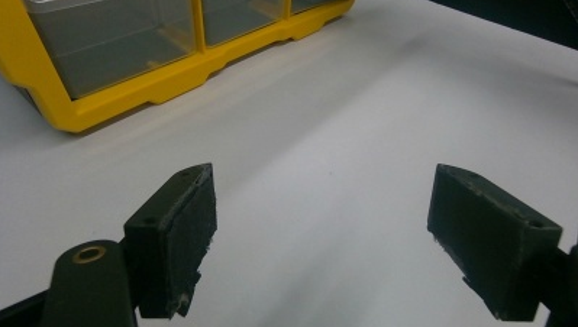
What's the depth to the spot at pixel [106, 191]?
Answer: 217 millimetres.
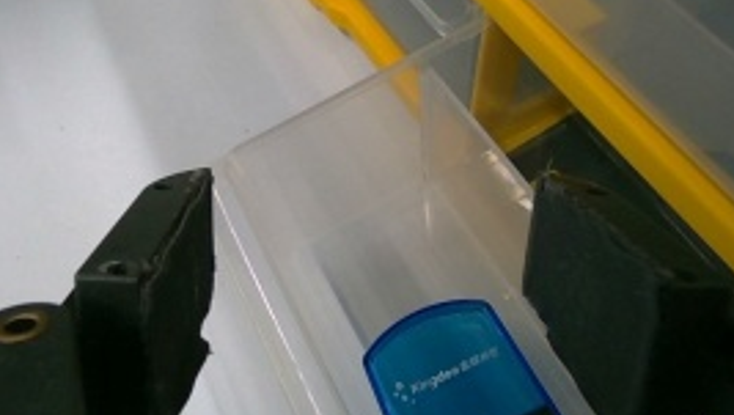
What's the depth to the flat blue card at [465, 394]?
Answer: 191 millimetres.
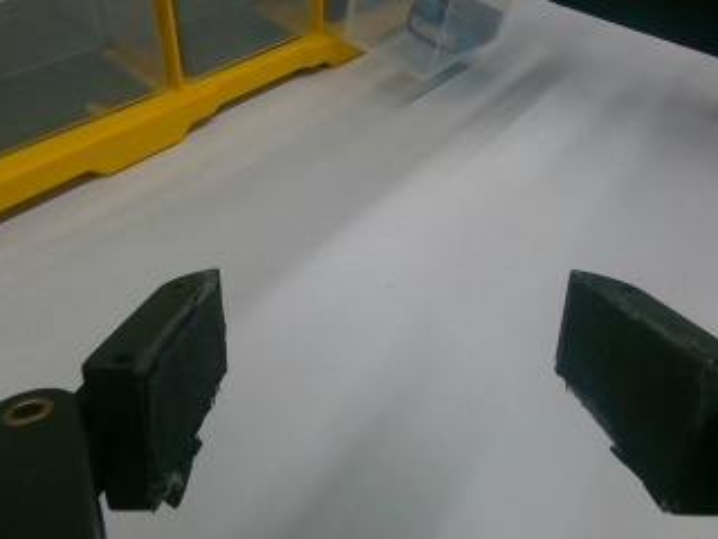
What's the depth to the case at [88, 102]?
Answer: 241 millimetres.
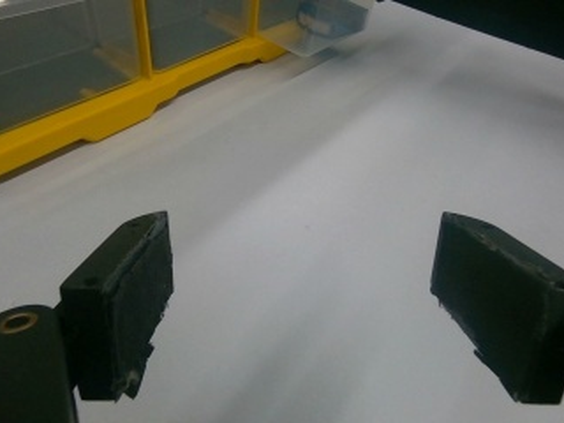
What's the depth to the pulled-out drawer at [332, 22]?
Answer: 341 millimetres.
